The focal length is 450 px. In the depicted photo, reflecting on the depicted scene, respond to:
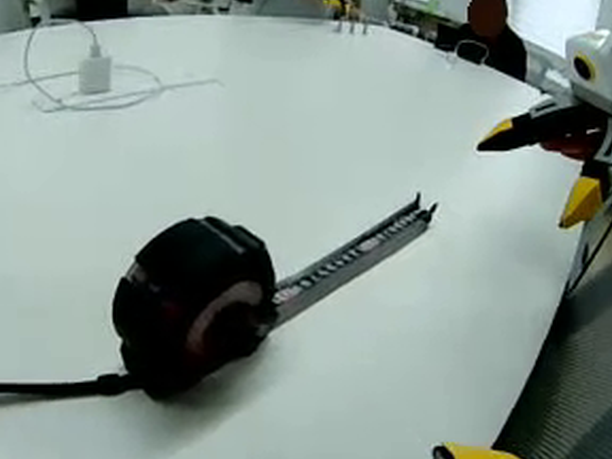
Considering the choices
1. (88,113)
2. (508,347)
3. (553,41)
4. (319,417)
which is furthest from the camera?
(553,41)

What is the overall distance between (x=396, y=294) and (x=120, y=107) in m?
0.414

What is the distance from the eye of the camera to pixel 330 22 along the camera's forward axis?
65.52 inches

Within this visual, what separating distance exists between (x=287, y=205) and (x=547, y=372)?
0.277 m

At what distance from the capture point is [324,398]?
246 mm

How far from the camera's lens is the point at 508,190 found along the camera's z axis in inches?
23.13

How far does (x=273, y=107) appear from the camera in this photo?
0.631m

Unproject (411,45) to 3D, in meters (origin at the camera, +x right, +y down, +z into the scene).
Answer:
(0.434, -0.702, 1.621)

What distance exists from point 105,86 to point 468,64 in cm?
145.0

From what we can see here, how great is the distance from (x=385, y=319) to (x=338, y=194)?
0.171 metres

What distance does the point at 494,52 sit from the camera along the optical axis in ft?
5.713

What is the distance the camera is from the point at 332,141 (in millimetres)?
569

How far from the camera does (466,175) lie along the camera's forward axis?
23.10 inches

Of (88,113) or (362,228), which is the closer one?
(362,228)

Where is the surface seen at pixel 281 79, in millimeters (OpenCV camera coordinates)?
(-36, -266, 773)

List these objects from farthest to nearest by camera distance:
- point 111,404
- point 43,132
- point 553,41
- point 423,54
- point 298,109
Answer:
point 553,41 > point 423,54 > point 298,109 > point 43,132 > point 111,404

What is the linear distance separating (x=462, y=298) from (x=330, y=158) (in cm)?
23.7

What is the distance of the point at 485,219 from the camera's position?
0.489 meters

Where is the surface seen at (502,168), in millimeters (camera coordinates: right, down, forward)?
(311, -94, 654)

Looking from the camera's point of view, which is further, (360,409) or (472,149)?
(472,149)

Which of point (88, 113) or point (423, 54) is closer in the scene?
point (88, 113)

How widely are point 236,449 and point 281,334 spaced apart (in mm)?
88

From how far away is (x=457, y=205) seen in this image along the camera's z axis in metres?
0.501
